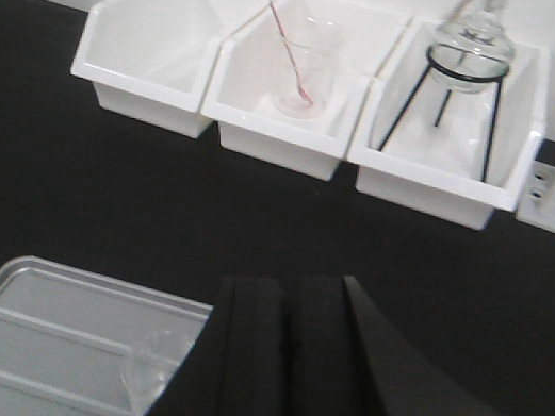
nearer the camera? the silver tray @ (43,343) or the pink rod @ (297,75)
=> the silver tray
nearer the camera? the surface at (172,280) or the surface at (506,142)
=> the surface at (172,280)
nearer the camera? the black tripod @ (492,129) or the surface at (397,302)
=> the surface at (397,302)
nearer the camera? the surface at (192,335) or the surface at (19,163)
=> the surface at (192,335)
